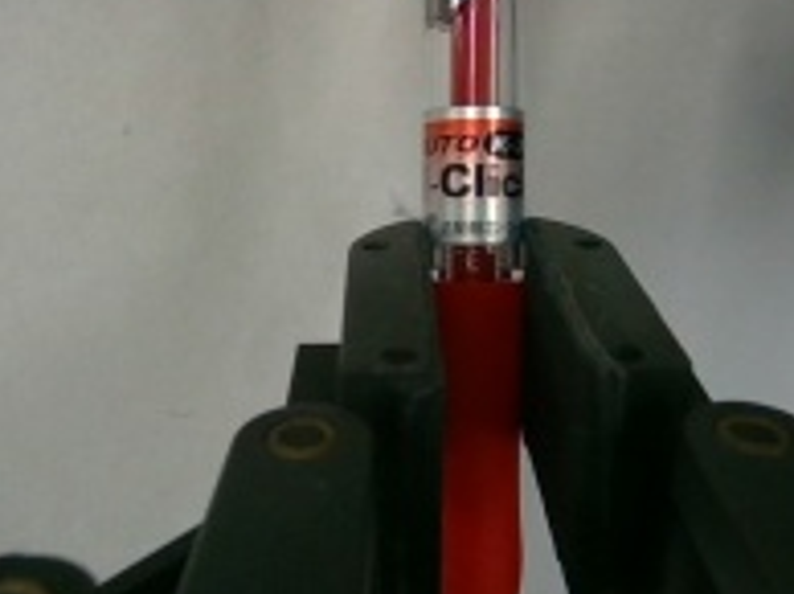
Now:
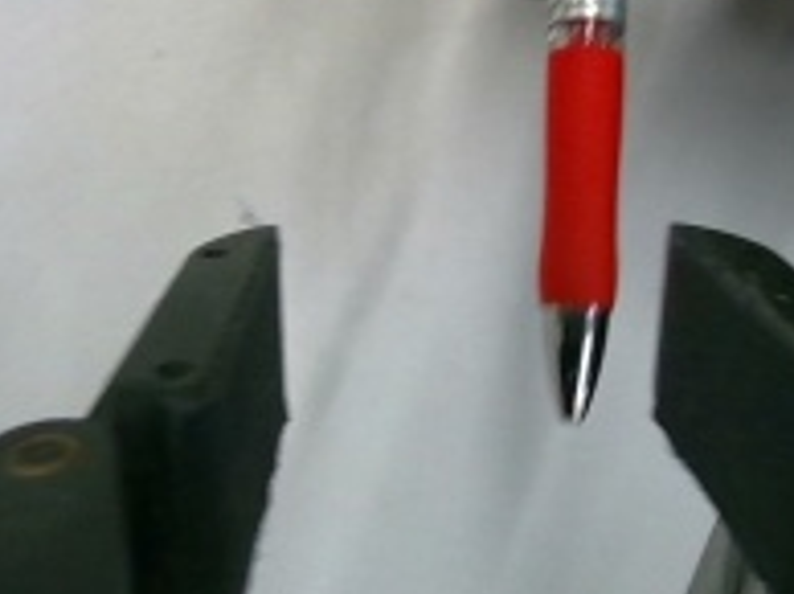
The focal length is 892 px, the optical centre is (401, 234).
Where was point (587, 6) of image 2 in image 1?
moved
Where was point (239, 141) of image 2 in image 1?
[220, 225]
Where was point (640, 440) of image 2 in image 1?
hidden
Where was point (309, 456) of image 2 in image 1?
hidden
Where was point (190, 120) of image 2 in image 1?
[163, 205]
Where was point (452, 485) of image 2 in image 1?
out of view
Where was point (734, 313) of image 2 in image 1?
on the gripper
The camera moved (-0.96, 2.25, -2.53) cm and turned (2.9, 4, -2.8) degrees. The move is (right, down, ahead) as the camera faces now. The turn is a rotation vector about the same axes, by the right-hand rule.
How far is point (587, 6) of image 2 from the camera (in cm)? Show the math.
Same point in image 1: it moved, so can't triangulate
Estimated depth ≈ 13.2 cm
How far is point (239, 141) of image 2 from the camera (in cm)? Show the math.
Same point in image 1: (220, 225)
Lens distortion: small
With the camera's turn undone = (220, 225) rotated by (-2.9, -4, 2.8) degrees = (154, 260)
Shift in y = 260 − 141 = 119 px
Pixels from centre = 260 − 234 = 26 px
Depth = (focal length × move down − pixels from centre × move ahead) ÷ shift = (892 × 2.25 − 26 × (-2.53)) ÷ 119 = (2007 − (-65.78)) ÷ 119 = 2072.78 ÷ 119 = 17.4 cm
